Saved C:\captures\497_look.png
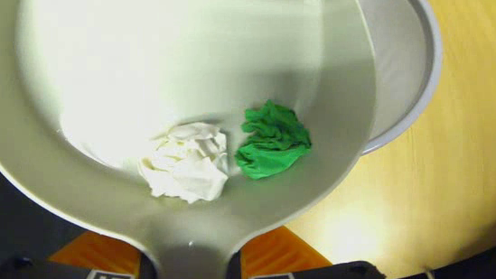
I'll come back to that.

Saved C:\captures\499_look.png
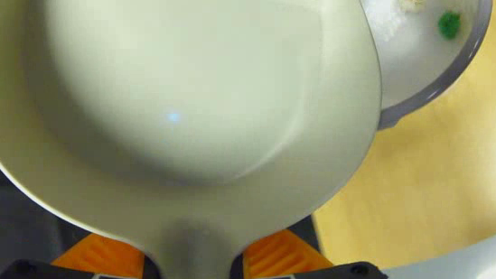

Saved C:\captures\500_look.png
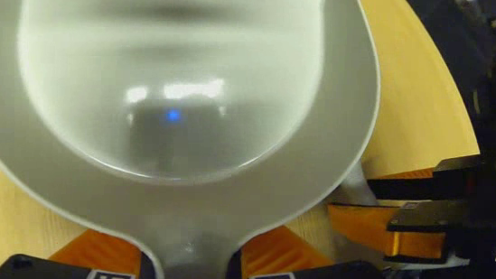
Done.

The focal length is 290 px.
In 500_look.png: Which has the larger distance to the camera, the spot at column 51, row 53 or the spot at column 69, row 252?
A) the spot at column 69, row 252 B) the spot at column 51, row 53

B)

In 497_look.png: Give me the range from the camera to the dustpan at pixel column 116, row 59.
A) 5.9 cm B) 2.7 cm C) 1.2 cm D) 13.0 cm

D)

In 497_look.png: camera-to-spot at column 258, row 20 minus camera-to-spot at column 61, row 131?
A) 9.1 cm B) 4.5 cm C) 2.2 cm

C)

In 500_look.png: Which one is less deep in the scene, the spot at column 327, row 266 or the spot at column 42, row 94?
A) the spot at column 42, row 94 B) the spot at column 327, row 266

B)

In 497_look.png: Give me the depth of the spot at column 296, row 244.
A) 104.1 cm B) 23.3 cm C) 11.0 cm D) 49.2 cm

C)

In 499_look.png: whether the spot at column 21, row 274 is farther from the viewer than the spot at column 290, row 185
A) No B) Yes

A)

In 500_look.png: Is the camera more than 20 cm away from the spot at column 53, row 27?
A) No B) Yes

A)

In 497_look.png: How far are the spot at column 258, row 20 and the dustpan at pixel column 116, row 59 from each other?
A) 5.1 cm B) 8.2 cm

B)

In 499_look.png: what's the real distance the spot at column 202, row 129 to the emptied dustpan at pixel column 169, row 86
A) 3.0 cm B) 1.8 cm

A)

